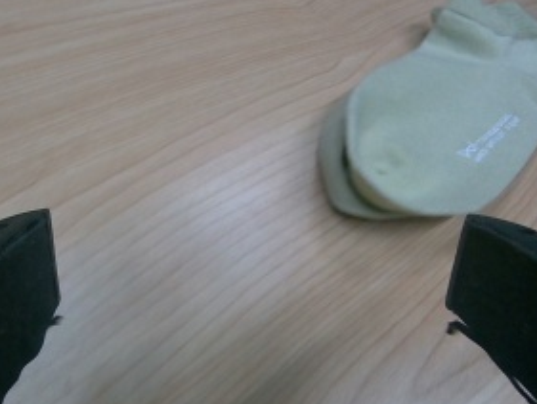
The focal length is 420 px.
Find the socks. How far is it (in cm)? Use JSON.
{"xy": [448, 142], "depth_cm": 19.0}
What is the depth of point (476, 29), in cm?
21.9
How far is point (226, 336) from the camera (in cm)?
13.0
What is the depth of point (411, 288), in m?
0.149
